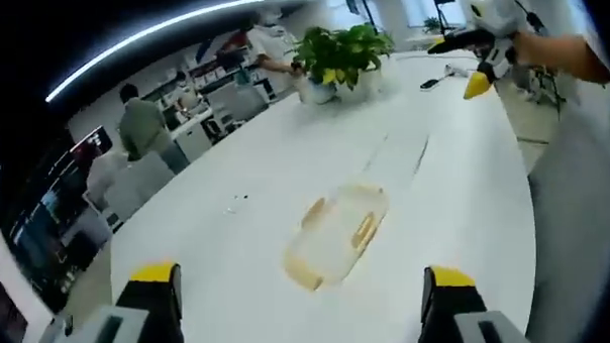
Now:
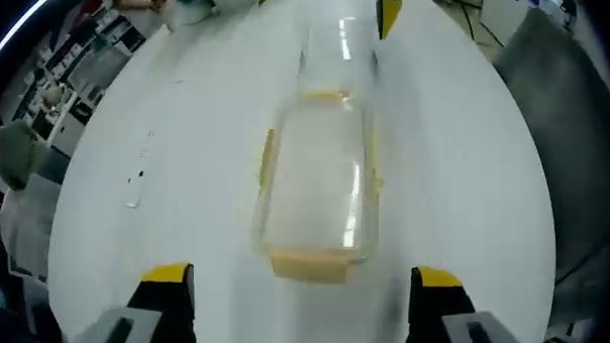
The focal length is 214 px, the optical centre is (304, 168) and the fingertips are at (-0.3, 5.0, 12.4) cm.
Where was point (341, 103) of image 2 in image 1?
[377, 195]
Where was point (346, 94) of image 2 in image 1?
[382, 191]
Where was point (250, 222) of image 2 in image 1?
[285, 247]
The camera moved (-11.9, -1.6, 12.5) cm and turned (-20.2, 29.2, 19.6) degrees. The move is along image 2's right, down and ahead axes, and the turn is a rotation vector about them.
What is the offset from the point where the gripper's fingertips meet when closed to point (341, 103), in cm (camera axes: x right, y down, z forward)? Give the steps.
Match in image 1: (377, 195)
Lens distortion: small
Corrected for the turn = (377, 195) rotated by (20.2, -29.2, -19.6) degrees = (258, 112)
Parallax in x = 258 - 341 = -83 px
Pixels from centre = 258 - 304 = -46 px
Depth = (focal length * move right - pixels from centre * move ahead) / parallax = (214 * (-11.9) - (-46) * 12.5) / (-83) = (-2546.6 - (-575)) / (-83) = -1971.6 / (-83) = 23.8 cm
Right of the camera ~ 4.4 cm
Down from the camera ~ -7.7 cm
From the fingertips = (right, down, depth) - fingertips = (4.4, -7.7, 23.8) - (-0.3, 5.0, 12.4) = (4.7, -12.7, 11.4) cm
Is that point where the fingertips would close? no
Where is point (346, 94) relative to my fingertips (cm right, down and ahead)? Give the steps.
Match in image 1: (382, 191)
Lens distortion: small
Corrected for the turn = (382, 191) rotated by (20.2, -29.2, -19.6) degrees = (261, 106)
Parallax in x = 261 - 346 = -85 px
Pixels from centre = 261 - 304 = -43 px
Depth = (focal length * move right - pixels from centre * move ahead) / parallax = (214 * (-11.9) - (-43) * 12.5) / (-85) = (-2546.6 - (-537.5)) / (-85) = -2009.1 / (-85) = 23.6 cm
Right of the camera ~ 5.0 cm
Down from the camera ~ -8.7 cm
From the fingertips = (right, down, depth) - fingertips = (5.0, -8.7, 23.6) - (-0.3, 5.0, 12.4) = (5.3, -13.7, 11.2) cm
Is that point where the fingertips would close? no
